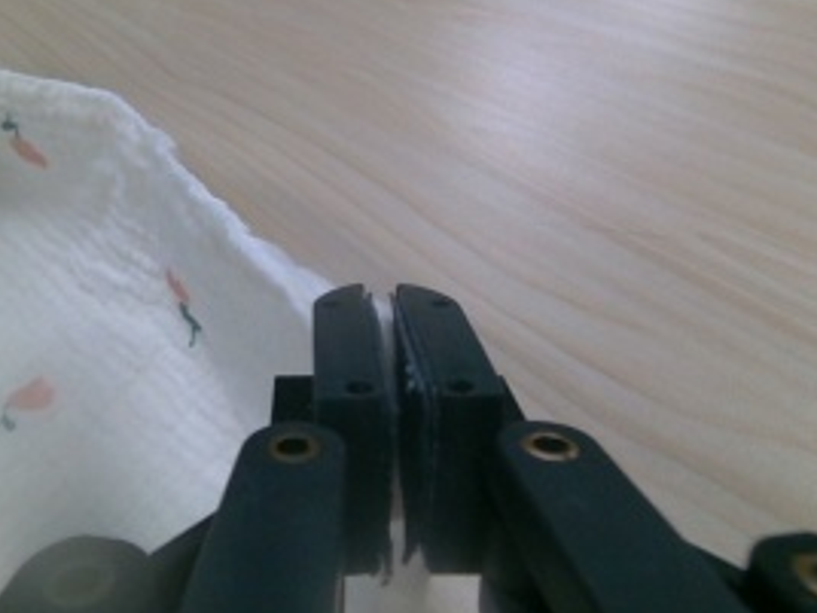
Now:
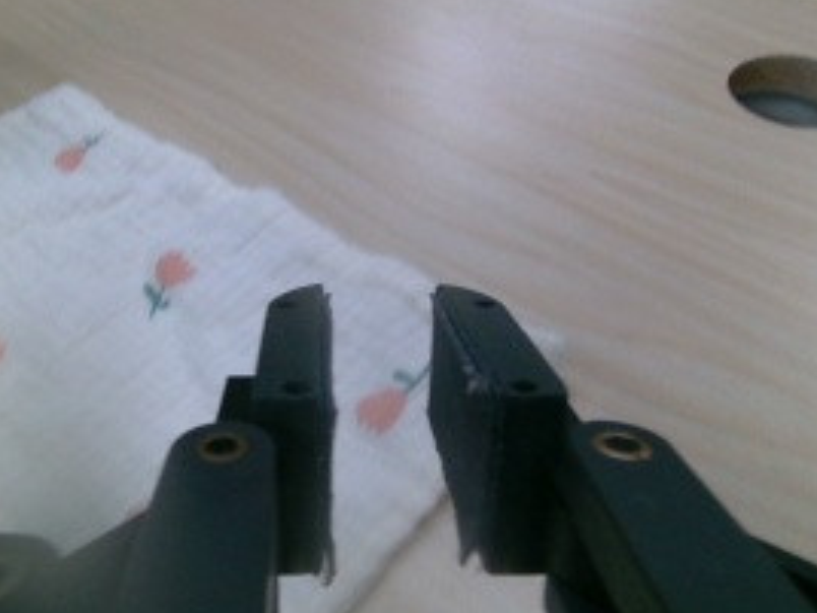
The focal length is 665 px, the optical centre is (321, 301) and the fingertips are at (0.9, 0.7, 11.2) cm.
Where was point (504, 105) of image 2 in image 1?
[598, 151]
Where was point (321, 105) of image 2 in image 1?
[396, 145]
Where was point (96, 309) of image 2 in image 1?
[139, 347]
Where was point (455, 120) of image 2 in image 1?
[544, 167]
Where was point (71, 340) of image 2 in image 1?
[118, 382]
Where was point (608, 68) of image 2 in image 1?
[716, 114]
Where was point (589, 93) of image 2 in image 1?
[696, 141]
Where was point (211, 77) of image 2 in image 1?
[280, 111]
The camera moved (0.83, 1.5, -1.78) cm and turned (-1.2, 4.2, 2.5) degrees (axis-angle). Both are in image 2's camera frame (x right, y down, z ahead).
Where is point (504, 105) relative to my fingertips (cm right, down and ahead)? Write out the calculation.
Same point in image 1: (598, 151)
Lens distortion: small
With the camera's turn undone = (598, 151) rotated by (1.2, -4.2, -2.5) degrees = (537, 130)
Parallax in x = 537 - 504 = 33 px
Pixels from centre = 537 - 321 = 216 px
Depth = (focal length * move right - pixels from centre * move ahead) / parallax = (665 * 0.83 - 216 * (-1.78)) / 33 = (551.95 - (-384.48)) / 33 = 936.43 / 33 = 28.4 cm
Right of the camera = (x - centre x) * depth / focal length = (504 - 321) * 28.4 / 665 = 7.8 cm
Down from the camera = (y - centre y) * depth / focal length = (105 - 301) * 28.4 / 665 = -8.4 cm
From the fingertips = (right, down, depth) - fingertips = (7.8, -8.4, 28.4) - (0.9, 0.7, 11.2) = (6.9, -9.1, 17.2) cm
Would closing now pinch that exact spot? no
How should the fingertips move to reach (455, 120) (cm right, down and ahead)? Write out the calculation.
Same point in image 1: (544, 167)
Lens distortion: small
With the camera's turn undone = (544, 167) rotated by (1.2, -4.2, -2.5) degrees = (486, 147)
Parallax in x = 486 - 455 = 31 px
Pixels from centre = 486 - 321 = 165 px
Depth = (focal length * move right - pixels from centre * move ahead) / parallax = (665 * 0.83 - 165 * (-1.78)) / 31 = (551.95 - (-293.7)) / 31 = 845.65 / 31 = 27.3 cm
Right of the camera = (x - centre x) * depth / focal length = (455 - 321) * 27.3 / 665 = 5.5 cm
Down from the camera = (y - centre y) * depth / focal length = (120 - 301) * 27.3 / 665 = -7.4 cm
From the fingertips = (right, down, depth) - fingertips = (5.5, -7.4, 27.3) - (0.9, 0.7, 11.2) = (4.6, -8.1, 16.1) cm
Would closing now pinch that exact spot? no
